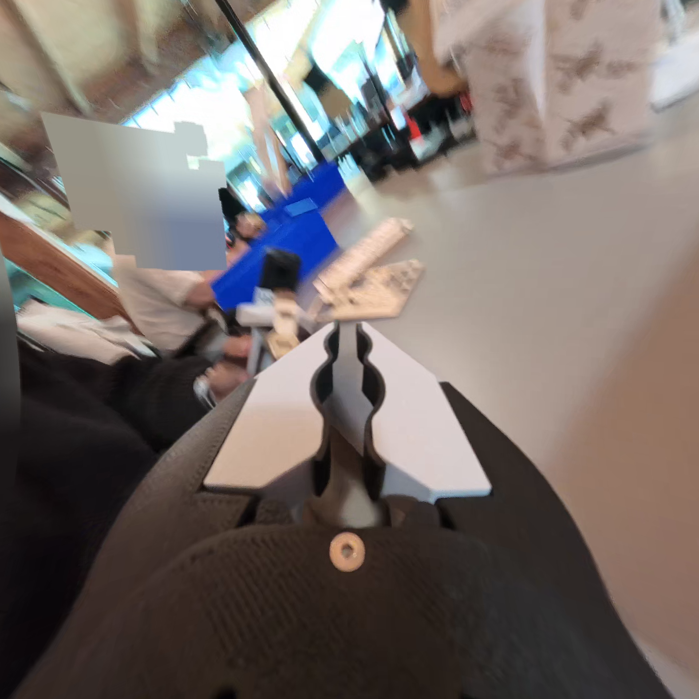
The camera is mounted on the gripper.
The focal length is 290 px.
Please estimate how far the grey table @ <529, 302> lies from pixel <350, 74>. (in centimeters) 532
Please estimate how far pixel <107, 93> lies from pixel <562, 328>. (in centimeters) 673
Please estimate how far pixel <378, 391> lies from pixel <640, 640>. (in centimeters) 13
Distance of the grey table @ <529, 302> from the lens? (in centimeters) 24
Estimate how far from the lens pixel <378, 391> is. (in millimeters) 96
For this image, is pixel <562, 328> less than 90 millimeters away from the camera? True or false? false
